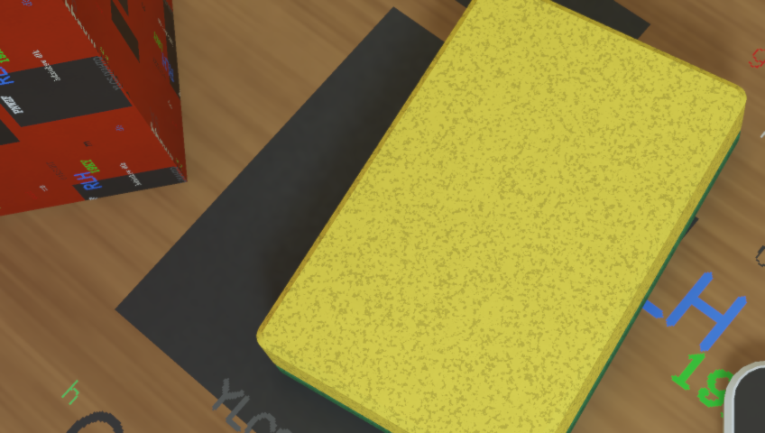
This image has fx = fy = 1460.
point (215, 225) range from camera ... 0.381 metres
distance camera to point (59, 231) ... 0.387 metres
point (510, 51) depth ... 0.359 metres
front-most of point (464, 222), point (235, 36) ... Point (464, 222)
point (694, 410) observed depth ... 0.344 metres
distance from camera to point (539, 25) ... 0.361 metres
